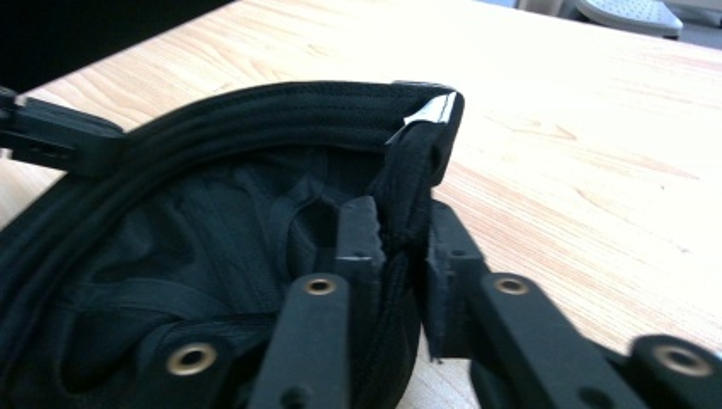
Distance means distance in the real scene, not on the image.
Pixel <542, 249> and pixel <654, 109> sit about 168 mm from each other.
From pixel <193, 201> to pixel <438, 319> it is 160 mm.
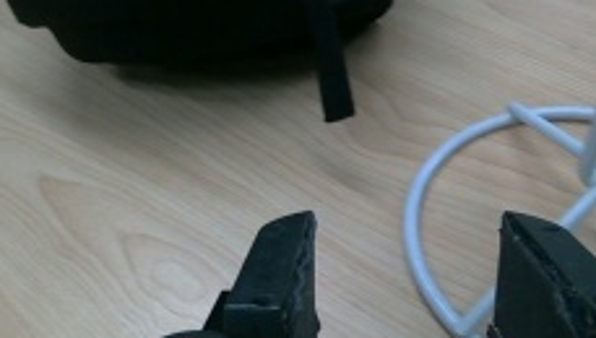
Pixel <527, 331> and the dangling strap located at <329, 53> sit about 148 mm from each other.
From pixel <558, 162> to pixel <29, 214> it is 213 mm.
